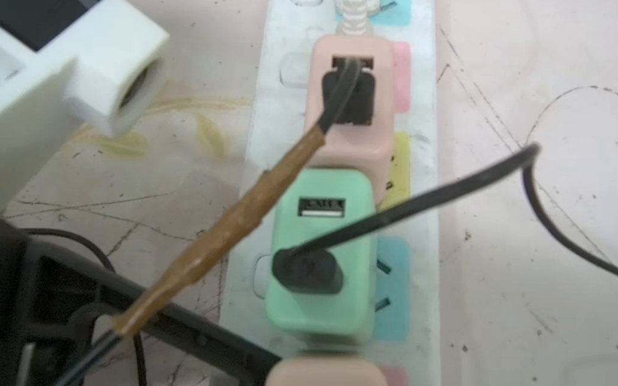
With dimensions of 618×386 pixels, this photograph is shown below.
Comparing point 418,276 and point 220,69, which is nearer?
point 418,276

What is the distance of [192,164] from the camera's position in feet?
0.66

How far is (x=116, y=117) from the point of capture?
0.14m

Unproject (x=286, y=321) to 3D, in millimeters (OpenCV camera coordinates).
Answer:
(-5, 30, 100)

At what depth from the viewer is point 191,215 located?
0.20 metres

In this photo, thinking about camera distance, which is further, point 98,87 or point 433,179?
point 433,179

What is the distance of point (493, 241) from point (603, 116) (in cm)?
8.6

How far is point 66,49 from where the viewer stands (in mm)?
126

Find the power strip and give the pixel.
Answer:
(428,222)

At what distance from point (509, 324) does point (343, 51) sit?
0.13 meters

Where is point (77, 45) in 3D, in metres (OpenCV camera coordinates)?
(-0.071, -0.042, 0.127)

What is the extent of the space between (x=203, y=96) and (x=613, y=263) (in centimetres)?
20.7

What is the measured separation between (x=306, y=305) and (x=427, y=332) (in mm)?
62

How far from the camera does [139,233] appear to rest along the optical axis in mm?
192

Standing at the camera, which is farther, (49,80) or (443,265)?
(443,265)

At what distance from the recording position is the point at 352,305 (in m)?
0.10

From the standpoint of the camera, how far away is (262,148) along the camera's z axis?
17.9 cm

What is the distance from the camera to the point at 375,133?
119 mm
